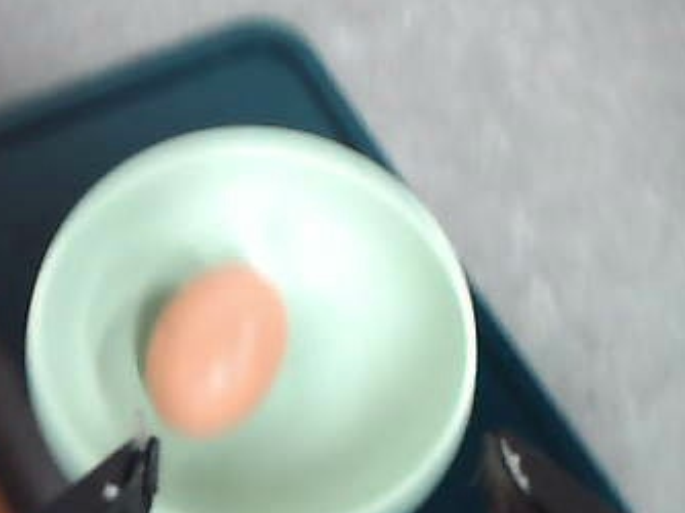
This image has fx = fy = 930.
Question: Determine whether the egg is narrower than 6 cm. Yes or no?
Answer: Yes

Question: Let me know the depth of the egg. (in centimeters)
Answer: 33 cm

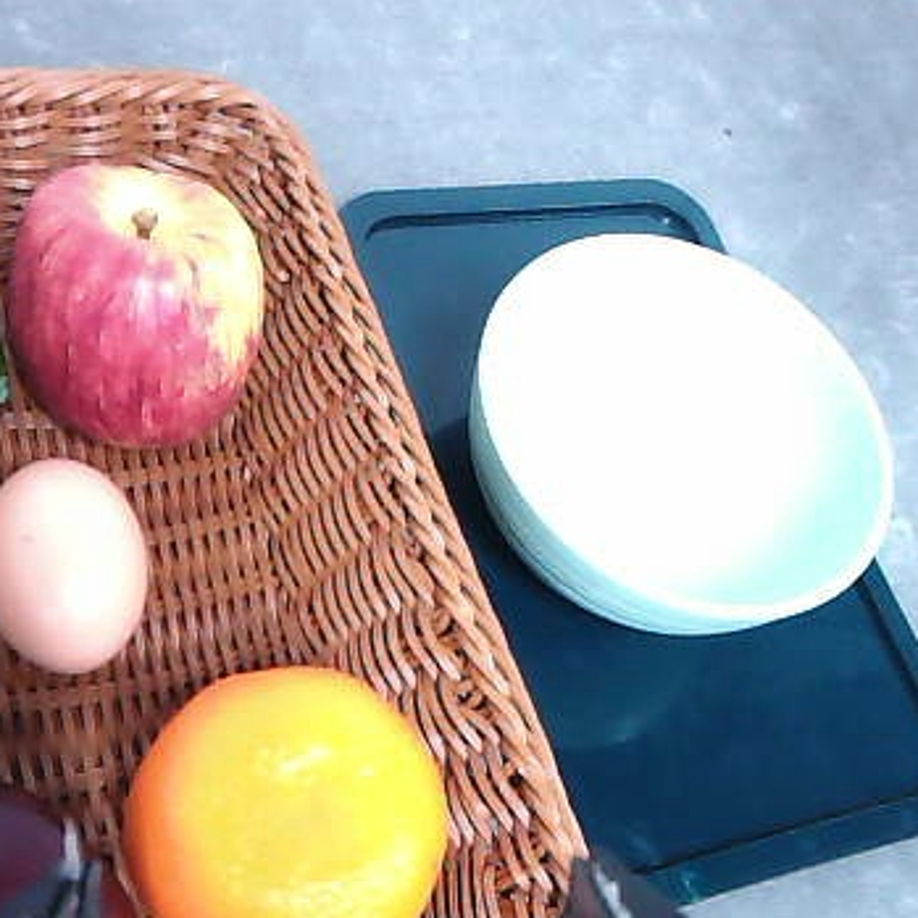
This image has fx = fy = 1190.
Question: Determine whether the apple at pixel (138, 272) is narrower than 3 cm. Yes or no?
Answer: No

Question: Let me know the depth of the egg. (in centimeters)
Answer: 30 cm

